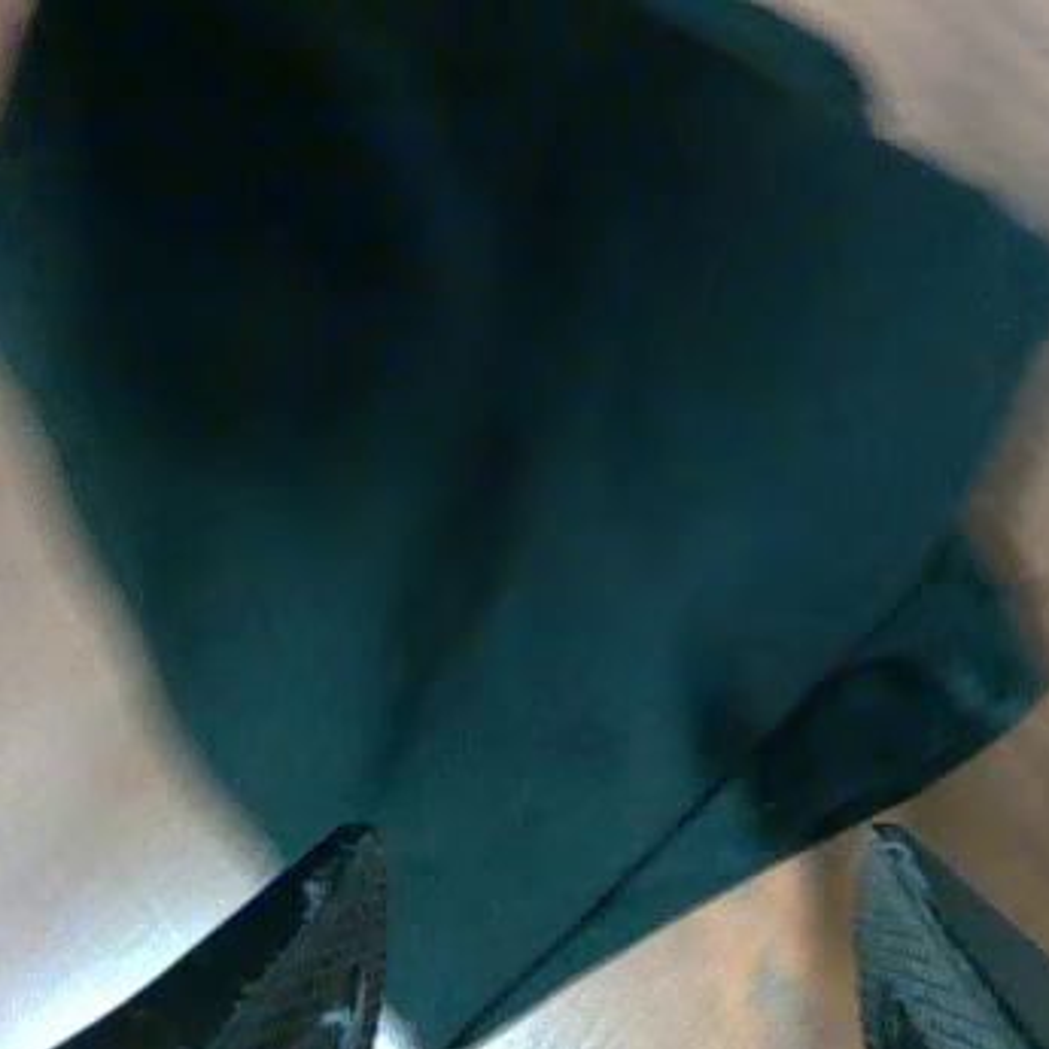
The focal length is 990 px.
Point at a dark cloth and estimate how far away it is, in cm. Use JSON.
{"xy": [518, 345], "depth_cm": 22.0}
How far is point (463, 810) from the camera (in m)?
0.191
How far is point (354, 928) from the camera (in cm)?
8.4
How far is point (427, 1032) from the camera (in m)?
0.179
